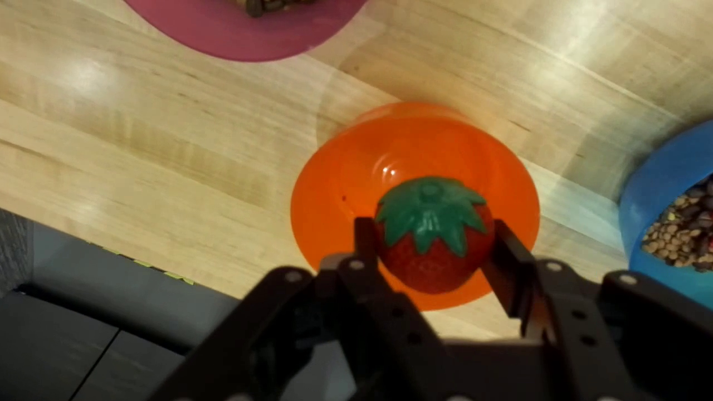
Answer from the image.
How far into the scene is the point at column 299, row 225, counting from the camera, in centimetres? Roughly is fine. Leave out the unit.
22
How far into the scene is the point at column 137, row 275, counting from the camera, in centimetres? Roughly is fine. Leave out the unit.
177
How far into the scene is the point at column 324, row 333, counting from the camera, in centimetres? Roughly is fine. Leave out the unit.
12
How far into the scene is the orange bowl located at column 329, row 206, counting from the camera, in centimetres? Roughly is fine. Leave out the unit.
24
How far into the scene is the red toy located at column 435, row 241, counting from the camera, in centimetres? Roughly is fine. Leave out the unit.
14
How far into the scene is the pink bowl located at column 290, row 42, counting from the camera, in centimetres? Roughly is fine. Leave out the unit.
17
